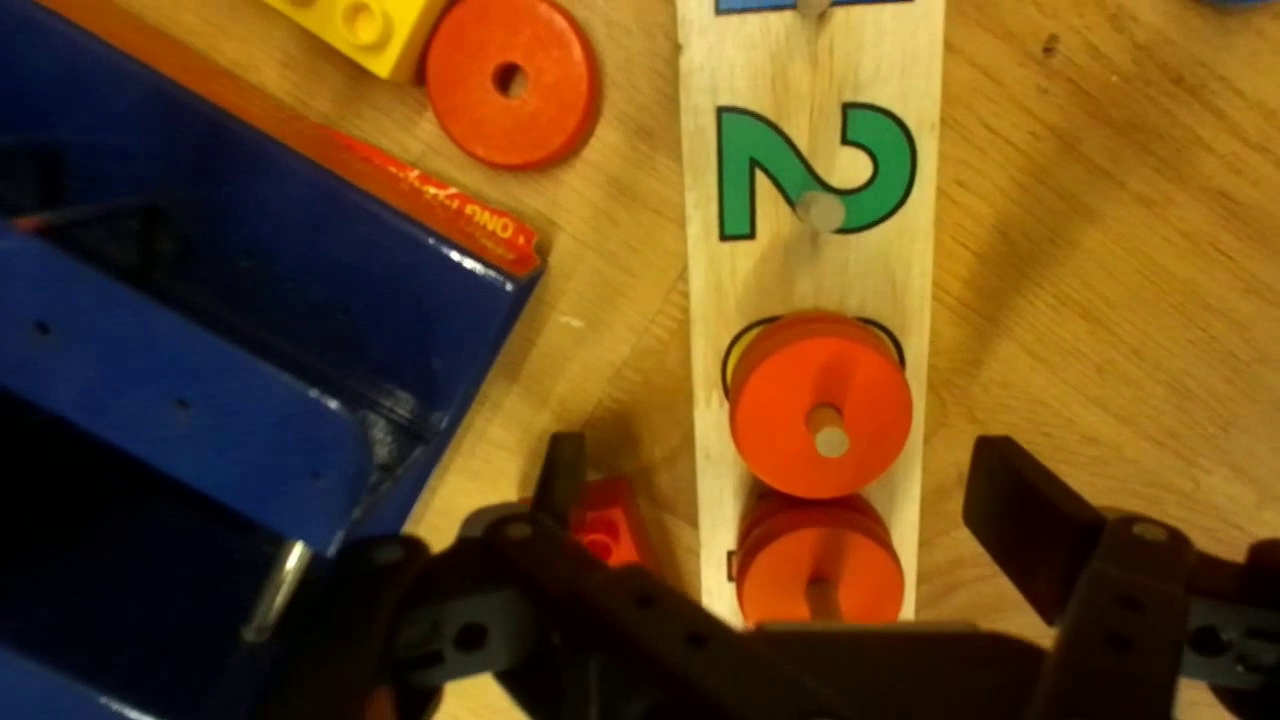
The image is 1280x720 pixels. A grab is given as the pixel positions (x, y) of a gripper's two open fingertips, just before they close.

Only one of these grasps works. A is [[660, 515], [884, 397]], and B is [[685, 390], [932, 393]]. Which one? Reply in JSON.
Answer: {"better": "B", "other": "finger_hits_object"}

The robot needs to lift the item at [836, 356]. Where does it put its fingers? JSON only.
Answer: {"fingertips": [[689, 444], [933, 335]]}

